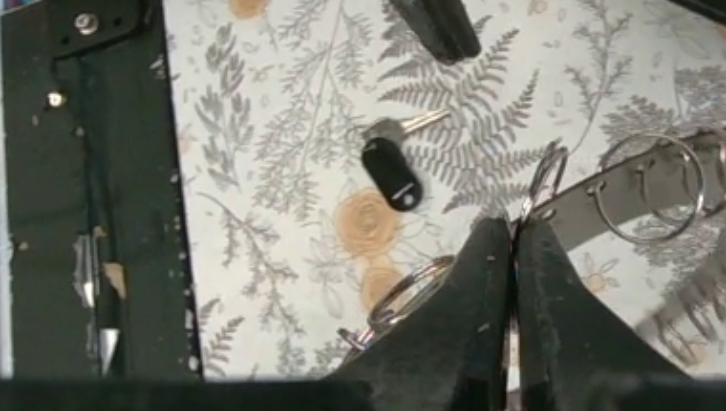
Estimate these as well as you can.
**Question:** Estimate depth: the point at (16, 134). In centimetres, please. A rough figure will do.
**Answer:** Roughly 59 cm.

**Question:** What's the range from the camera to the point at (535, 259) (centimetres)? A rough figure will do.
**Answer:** It's 12 cm away.

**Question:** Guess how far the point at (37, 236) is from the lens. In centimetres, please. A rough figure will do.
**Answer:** Roughly 57 cm from the viewpoint.

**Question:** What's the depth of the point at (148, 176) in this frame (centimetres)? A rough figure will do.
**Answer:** Maybe 55 cm.

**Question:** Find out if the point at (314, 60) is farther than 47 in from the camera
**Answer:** nope

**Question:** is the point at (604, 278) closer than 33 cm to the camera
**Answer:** nope

